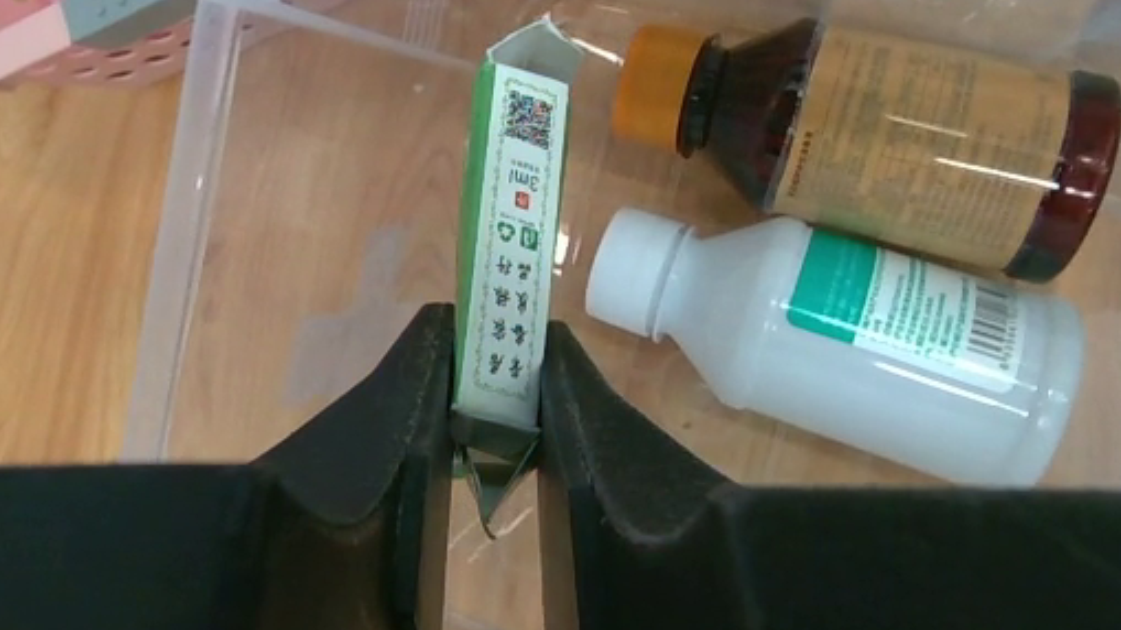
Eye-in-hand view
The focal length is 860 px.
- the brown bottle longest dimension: 9.8 cm
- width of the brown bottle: 4.1 cm
